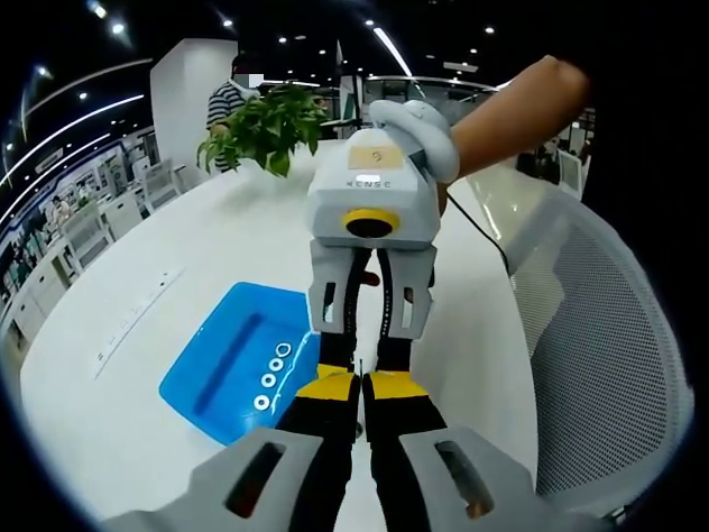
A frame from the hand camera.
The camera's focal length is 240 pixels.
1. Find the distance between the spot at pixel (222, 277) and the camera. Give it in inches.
14.1
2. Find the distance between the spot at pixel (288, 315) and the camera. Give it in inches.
10.4
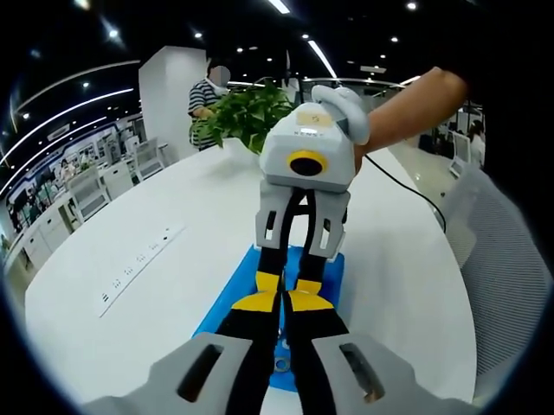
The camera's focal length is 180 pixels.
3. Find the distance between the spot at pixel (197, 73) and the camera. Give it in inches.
96.5
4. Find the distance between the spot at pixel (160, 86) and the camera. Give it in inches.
79.9
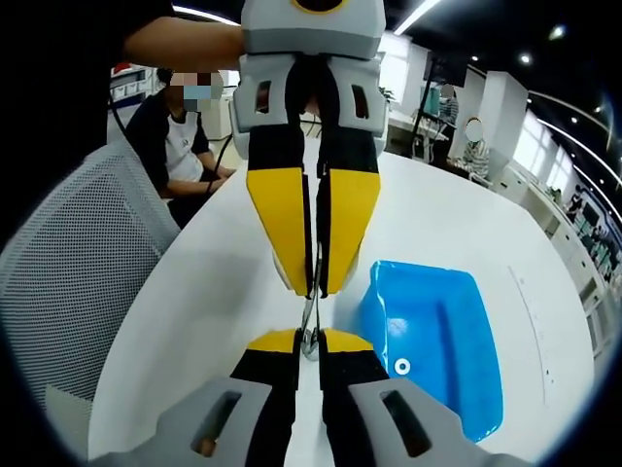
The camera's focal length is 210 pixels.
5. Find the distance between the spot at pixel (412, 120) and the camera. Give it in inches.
75.6
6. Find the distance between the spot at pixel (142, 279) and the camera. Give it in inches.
7.6
